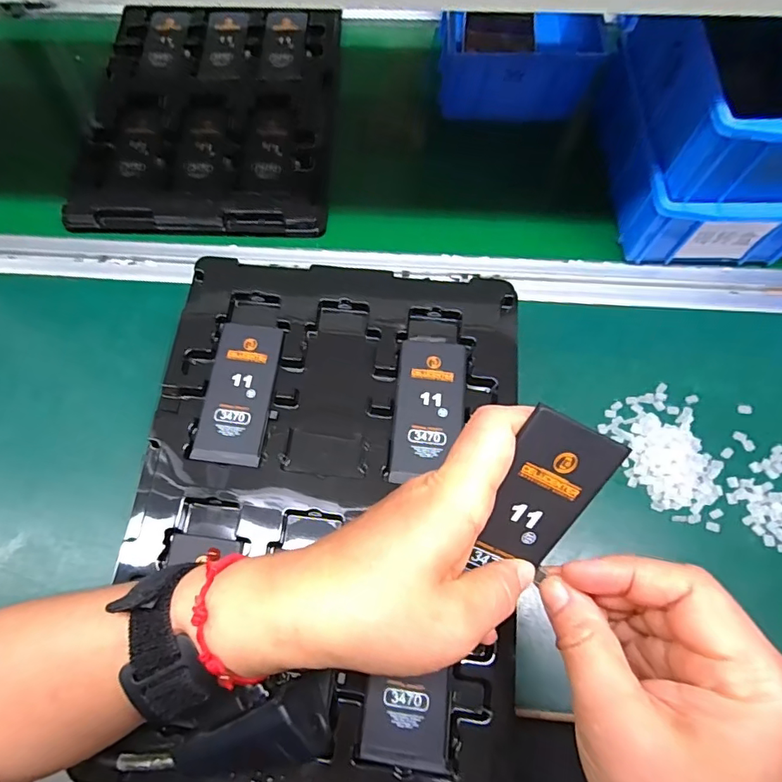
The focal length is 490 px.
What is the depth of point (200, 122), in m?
0.457
